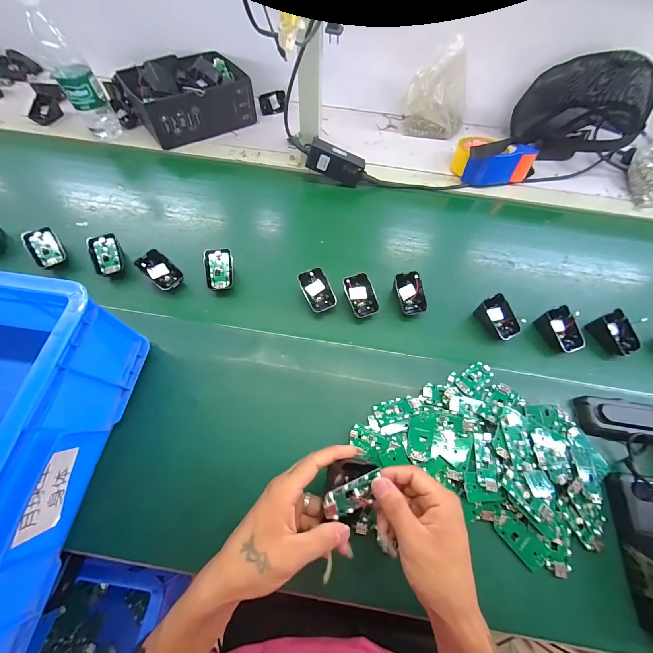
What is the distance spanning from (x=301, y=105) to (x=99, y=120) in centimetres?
48.5

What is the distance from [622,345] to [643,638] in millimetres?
364

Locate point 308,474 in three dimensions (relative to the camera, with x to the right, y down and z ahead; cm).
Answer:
(-1.7, 13.7, 26.5)

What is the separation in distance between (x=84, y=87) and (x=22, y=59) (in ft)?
1.57

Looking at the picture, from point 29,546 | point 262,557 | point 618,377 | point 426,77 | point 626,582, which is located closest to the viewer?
point 262,557

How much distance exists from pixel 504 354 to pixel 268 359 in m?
0.38

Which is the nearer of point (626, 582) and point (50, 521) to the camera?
point (50, 521)

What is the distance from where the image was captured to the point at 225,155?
0.65 m

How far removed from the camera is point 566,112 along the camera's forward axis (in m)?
0.74

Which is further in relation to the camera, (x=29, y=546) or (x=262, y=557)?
(x=29, y=546)

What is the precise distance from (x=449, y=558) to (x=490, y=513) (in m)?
0.15

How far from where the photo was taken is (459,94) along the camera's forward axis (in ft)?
2.19

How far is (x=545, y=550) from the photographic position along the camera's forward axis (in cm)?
33.5

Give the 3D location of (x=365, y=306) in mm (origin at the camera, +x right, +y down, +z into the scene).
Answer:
(64, -33, 466)

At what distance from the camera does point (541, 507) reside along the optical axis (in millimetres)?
337

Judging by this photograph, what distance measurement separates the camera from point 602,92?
2.116ft

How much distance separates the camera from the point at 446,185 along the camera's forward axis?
62.8 centimetres

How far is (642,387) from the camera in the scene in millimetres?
466

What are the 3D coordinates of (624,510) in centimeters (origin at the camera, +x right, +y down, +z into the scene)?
(36.2, 22.3, 34.7)

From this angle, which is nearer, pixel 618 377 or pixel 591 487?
pixel 591 487

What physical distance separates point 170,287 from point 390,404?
0.39 metres

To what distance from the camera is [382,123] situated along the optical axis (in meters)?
0.75

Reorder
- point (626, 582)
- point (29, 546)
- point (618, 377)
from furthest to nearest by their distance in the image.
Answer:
point (618, 377), point (626, 582), point (29, 546)
